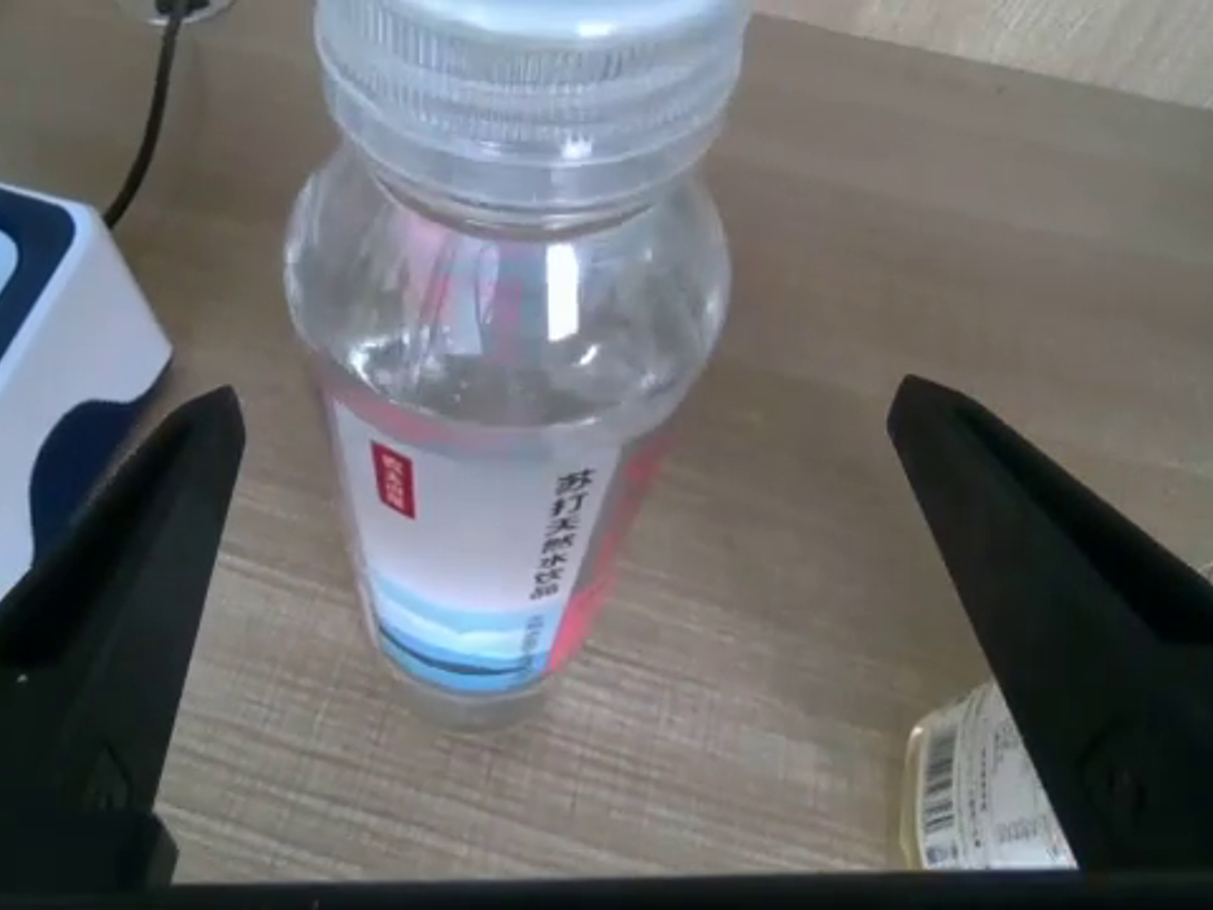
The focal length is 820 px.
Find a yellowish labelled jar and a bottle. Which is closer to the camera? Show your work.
Yellowish labelled jar: pixel (986, 764), depth ≈ 18.1 cm
Bottle: pixel (514, 506), depth ≈ 10.1 cm
Comparison: 10.1 < 18.1
Answer: bottle
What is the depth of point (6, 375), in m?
0.196
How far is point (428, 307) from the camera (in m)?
0.082
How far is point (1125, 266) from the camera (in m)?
0.325
